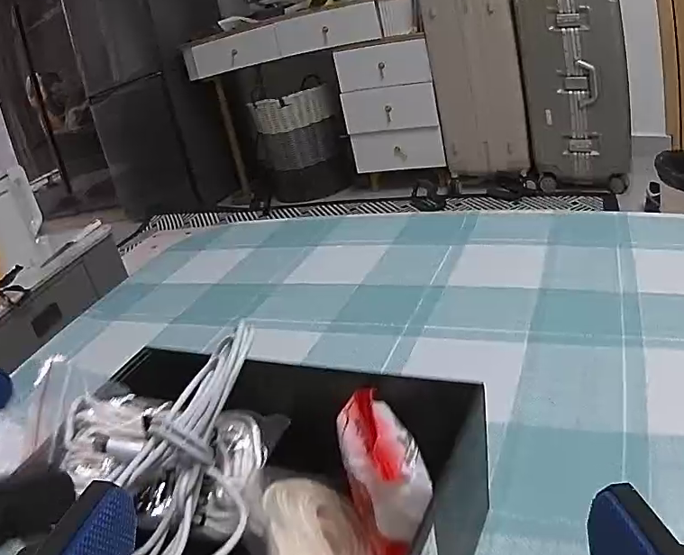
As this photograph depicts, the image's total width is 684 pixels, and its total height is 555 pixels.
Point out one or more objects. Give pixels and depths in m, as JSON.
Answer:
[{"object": "black box", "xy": [463, 432], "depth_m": 0.174}, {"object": "checked cloth", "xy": [652, 324], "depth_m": 0.323}, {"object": "cream coil", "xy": [328, 550], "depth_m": 0.180}]

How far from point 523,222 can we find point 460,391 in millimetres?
346

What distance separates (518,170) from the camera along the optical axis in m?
1.825

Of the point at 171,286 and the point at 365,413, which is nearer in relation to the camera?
the point at 365,413

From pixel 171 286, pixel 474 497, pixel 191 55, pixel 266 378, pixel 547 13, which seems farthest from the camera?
pixel 191 55

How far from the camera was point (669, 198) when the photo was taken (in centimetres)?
101.3

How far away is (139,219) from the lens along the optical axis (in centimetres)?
254.5

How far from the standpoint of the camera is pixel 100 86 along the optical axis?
228.0 cm

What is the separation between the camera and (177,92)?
2.177 m

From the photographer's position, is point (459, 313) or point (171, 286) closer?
point (459, 313)

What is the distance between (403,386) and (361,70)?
183.8cm

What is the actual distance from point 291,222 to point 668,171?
33.48 inches

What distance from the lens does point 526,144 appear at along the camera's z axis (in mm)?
1767

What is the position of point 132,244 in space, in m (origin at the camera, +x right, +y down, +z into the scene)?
(-0.903, -0.155, 2.267)

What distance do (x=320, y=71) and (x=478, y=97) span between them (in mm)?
834

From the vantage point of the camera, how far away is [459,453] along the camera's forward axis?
168 mm

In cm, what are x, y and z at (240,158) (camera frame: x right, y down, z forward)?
(-44.7, -53.0, 237.8)

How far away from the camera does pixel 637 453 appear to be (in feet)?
0.768
